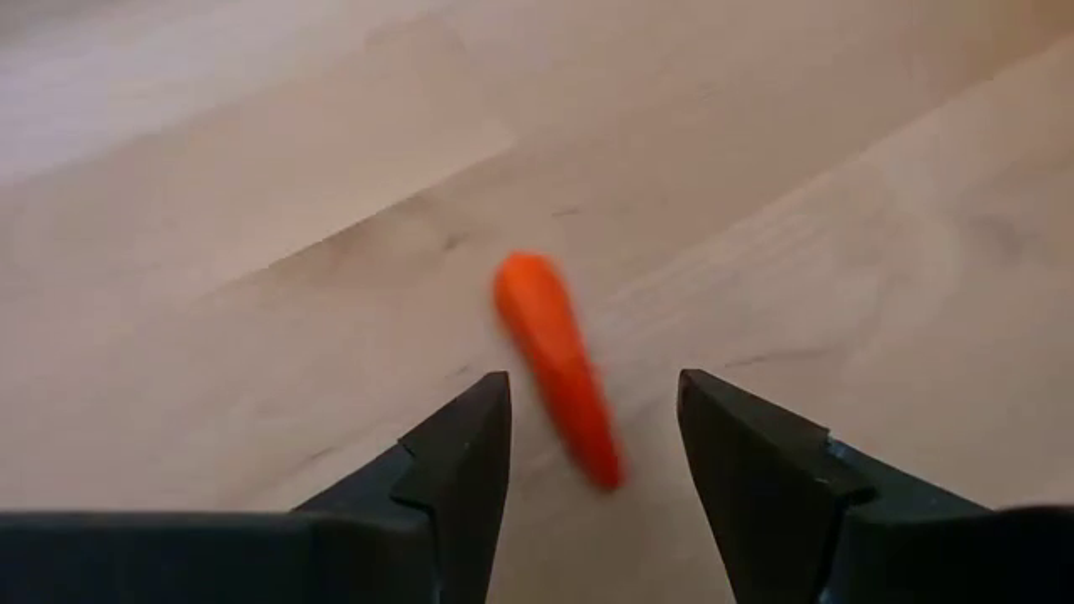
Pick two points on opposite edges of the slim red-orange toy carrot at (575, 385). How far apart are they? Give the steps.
Physical size ≈ 5.7 cm
Opposite edges: (510, 255), (622, 478)
Apparent size = √((622 - 510)² + (478 - 255)²) = 250 px
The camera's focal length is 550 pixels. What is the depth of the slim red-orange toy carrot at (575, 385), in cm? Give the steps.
Distance = focal length · physical size / apparent size = 550 · 5.7 / 250 = 12.5 cm
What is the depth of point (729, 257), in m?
0.14
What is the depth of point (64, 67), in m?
0.14
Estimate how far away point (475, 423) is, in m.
0.08
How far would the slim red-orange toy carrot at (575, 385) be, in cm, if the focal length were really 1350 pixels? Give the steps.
Distance = focal length · physical size / apparent size = 1350 · 5.7 / 250 = 30.8 cm
